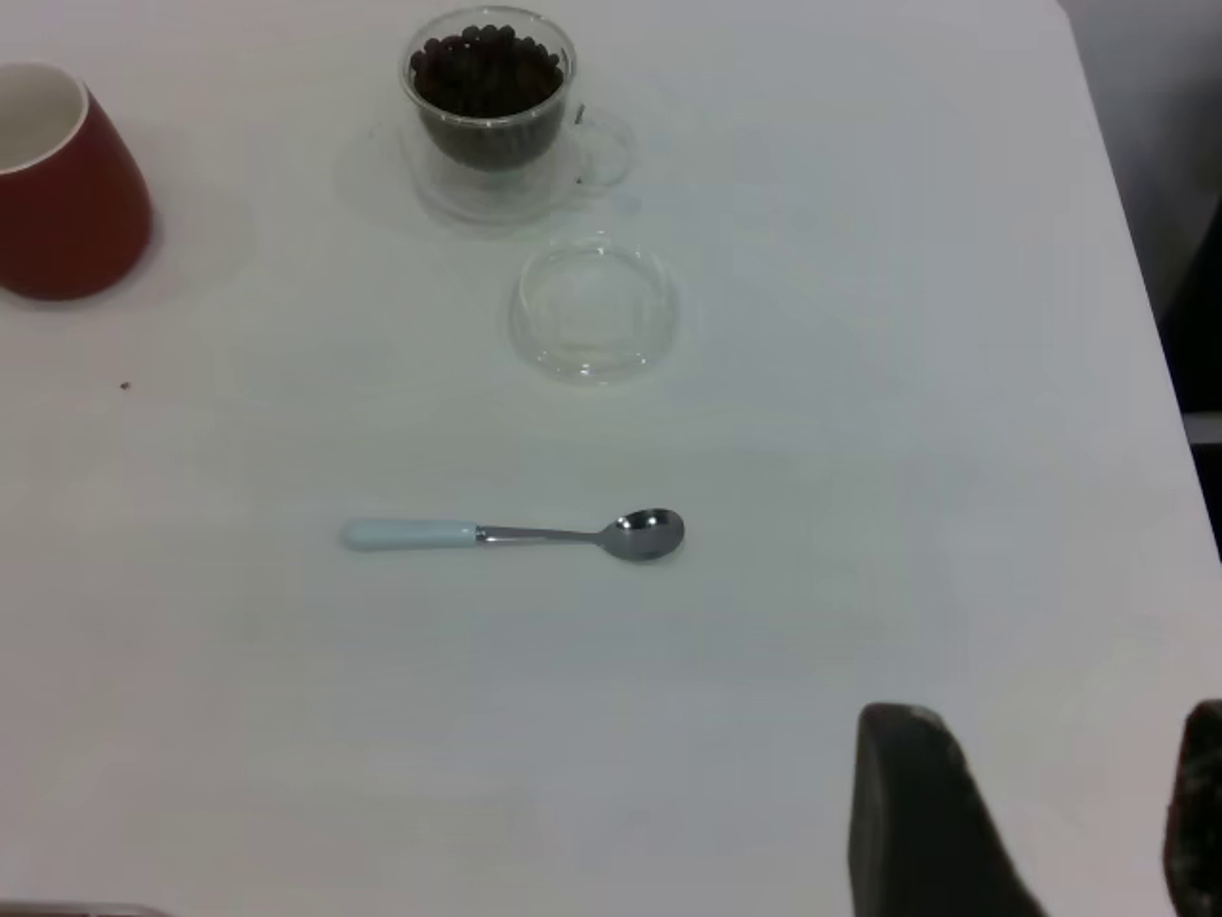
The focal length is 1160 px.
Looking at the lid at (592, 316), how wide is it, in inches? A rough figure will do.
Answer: 3
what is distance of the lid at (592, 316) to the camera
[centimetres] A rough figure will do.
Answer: 59
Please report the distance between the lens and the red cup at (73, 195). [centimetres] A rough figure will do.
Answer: 54
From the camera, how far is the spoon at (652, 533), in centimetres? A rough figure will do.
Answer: 51
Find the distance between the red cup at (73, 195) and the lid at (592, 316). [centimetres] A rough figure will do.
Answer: 25
